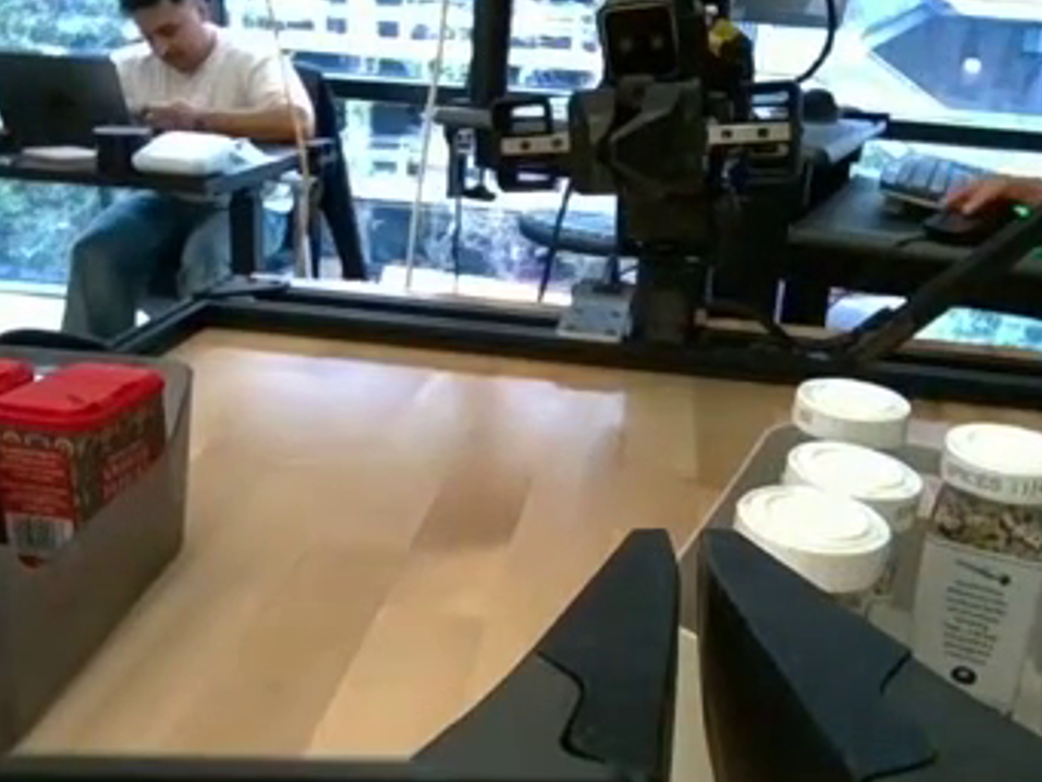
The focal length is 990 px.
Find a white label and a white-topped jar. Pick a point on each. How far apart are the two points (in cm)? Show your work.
White label: at (979, 588), depth ~ 35.1 cm
White-topped jar: at (851, 410), depth ~ 38.5 cm
Offset in the image plane ~ 7.3 cm
Depth offset = 38.5 - 35.1 = 3.4 cm
Straight-line distance = sqrt(offset in the image plane**2 + depth offset**2) = sqrt(7.3**2 + 3.4**2) = 8.1 cm
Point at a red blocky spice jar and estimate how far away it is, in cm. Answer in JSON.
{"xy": [77, 426], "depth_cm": 38.6}
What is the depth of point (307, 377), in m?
0.69
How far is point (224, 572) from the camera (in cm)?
44.7
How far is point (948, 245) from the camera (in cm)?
102.6
